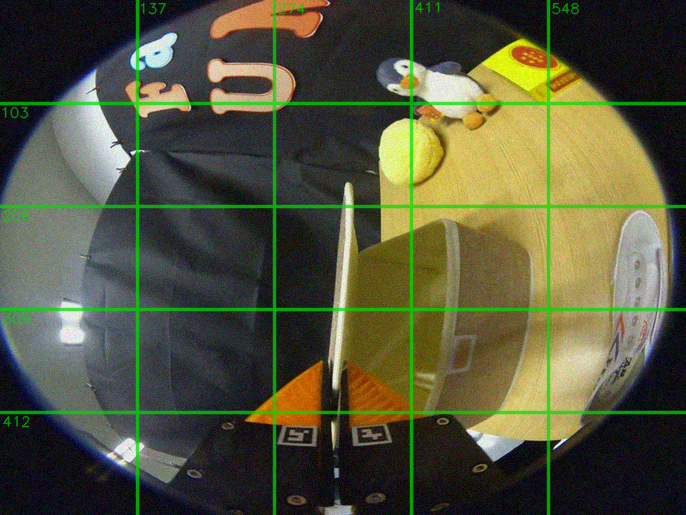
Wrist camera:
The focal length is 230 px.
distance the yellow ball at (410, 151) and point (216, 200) Between the yellow ball at (410, 151) and point (216, 200), the distance is 34.0 inches.
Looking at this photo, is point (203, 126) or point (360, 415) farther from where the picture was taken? Looking at point (203, 126) and point (360, 415), the one further back is point (203, 126).
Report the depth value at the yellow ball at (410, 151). In this image, the depth of the yellow ball at (410, 151) is roughly 16.4 inches.
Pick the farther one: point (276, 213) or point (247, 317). For point (276, 213) versus point (247, 317), the deeper object is point (276, 213).
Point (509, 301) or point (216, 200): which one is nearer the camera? In the comparison between point (509, 301) and point (216, 200), the closer to the camera is point (509, 301).
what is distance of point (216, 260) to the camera Along the camera's viewing axis, point (216, 260) is 33.6 inches out.
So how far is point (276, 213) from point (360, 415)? The segment joining point (276, 213) and point (360, 415) has a length of 39.2 inches.
